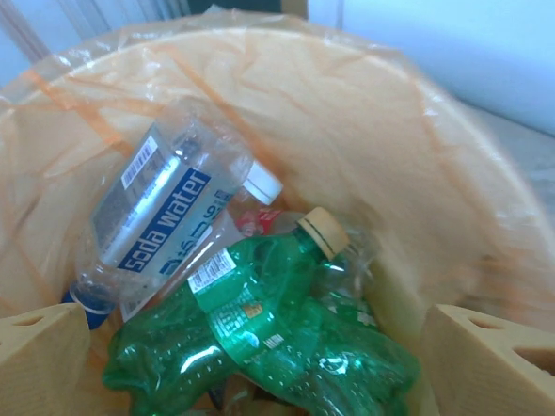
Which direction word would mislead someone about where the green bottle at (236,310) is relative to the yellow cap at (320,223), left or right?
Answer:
right
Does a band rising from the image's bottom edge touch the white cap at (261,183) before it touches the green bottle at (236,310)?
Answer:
no
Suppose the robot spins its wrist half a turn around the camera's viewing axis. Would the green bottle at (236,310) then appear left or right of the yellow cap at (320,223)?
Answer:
right
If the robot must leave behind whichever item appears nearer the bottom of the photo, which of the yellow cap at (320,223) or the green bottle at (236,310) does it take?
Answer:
the yellow cap
